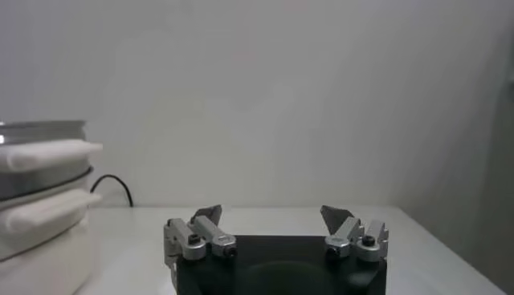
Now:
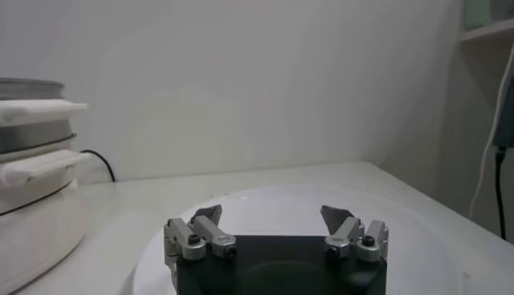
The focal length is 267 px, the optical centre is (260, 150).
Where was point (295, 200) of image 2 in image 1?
hidden
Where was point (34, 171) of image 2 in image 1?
[40, 218]
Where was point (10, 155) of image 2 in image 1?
[19, 200]
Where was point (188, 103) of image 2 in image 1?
[209, 133]
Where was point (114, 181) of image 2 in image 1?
[131, 206]
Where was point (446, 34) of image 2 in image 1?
[492, 74]
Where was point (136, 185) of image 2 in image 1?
[151, 213]
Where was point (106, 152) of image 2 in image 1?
[126, 176]
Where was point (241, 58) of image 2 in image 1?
[266, 91]
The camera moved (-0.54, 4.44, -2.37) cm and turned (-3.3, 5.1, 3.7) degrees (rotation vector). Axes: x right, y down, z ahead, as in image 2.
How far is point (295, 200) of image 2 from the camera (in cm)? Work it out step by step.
Same point in image 1: hidden, so can't triangulate
Depth by eye ~ 44.5 cm
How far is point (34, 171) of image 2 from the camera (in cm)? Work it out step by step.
Same point in image 1: (40, 218)
Lens distortion: small
Corrected for the turn = (40, 218) rotated by (3.3, -5.1, -3.7) degrees = (6, 222)
Disparity in y = 222 - 171 = 51 px
Pixels from centre = 222 - 150 = 72 px
Depth = (focal length * move down - pixels from centre * move ahead) / disparity = (267 * 4.44 - 72 * (-2.37)) / 51 = (1185.48 - (-170.64)) / 51 = 1356.12 / 51 = 26.6 cm
